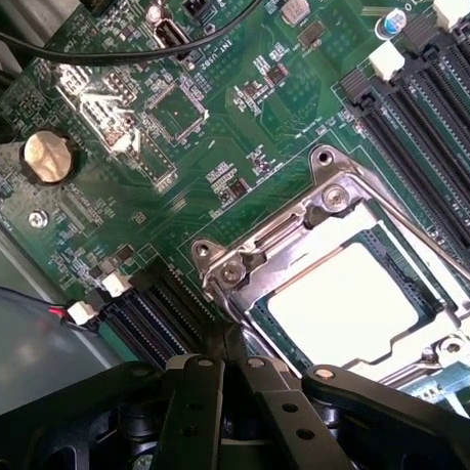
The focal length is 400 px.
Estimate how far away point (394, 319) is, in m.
0.145
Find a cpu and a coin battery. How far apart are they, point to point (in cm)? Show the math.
Cpu: pixel (353, 299), depth ~ 14.5 cm
Coin battery: pixel (48, 157), depth ~ 15.6 cm
Offset in the image plane ~ 12.6 cm
Depth offset = 15.6 - 14.5 = 1.1 cm
Distance = sqrt(offset in the image plane**2 + depth offset**2) = sqrt(12.6**2 + 1.1**2) = 12.6 cm
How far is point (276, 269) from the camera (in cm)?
14.9
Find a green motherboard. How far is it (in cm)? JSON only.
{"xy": [201, 133], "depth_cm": 14.7}
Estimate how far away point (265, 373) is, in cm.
10.6
